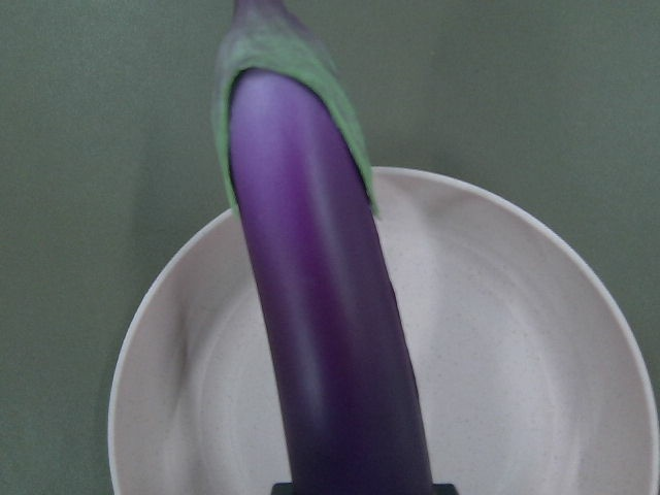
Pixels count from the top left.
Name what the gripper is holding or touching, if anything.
A purple eggplant
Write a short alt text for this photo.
A purple eggplant with a green cap is over a pale round dish on a grey-green surface.
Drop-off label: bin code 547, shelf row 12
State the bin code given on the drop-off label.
547
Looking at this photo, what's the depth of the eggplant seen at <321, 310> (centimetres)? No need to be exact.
11 centimetres
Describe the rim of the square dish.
The dish is round, not square.
